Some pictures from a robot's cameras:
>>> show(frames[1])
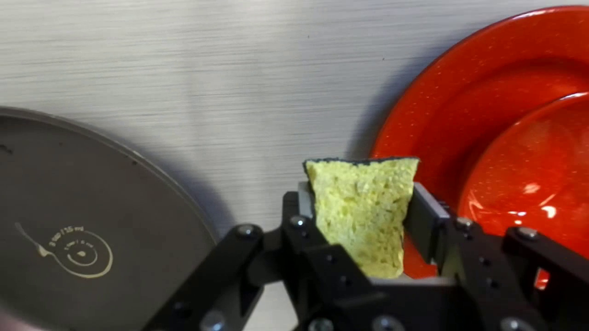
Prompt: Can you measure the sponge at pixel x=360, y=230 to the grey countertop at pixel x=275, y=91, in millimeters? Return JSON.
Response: {"value_mm": 149}

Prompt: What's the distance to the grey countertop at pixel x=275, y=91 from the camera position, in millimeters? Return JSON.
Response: {"value_mm": 269}

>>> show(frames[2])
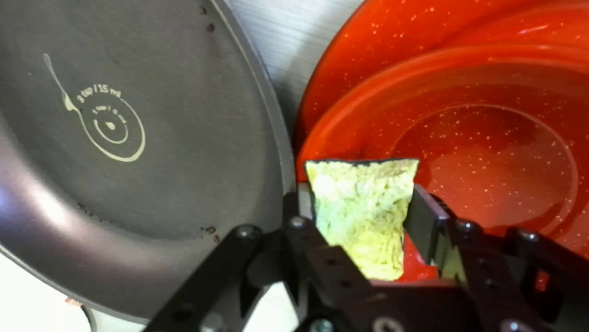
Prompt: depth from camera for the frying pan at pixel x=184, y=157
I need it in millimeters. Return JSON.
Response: {"value_mm": 252}

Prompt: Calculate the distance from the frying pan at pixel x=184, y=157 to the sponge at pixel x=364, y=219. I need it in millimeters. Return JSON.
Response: {"value_mm": 153}

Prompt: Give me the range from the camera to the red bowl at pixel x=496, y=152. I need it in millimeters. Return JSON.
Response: {"value_mm": 178}

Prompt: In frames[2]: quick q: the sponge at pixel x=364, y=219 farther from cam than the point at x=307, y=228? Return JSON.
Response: {"value": true}

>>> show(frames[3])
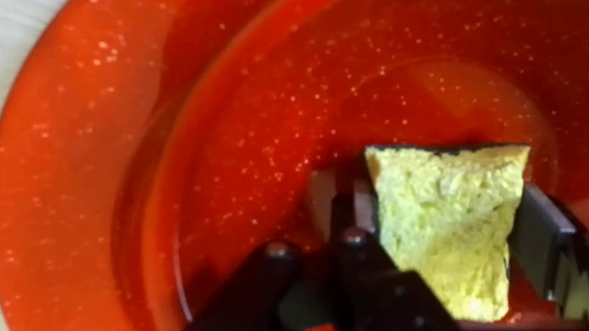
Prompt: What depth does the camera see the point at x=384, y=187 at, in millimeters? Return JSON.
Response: {"value_mm": 150}

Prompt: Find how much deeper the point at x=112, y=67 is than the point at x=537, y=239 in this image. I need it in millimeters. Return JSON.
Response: {"value_mm": 22}

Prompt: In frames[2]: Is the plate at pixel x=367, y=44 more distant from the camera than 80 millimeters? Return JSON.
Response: {"value": true}

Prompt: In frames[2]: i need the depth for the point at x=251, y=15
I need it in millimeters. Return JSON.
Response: {"value_mm": 185}

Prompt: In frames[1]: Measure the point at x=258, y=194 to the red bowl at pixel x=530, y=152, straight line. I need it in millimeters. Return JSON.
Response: {"value_mm": 232}

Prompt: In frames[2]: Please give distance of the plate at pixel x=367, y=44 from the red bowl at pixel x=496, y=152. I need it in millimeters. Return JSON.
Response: {"value_mm": 90}

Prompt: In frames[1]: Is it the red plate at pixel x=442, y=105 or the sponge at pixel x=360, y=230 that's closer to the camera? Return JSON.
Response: {"value": "sponge"}

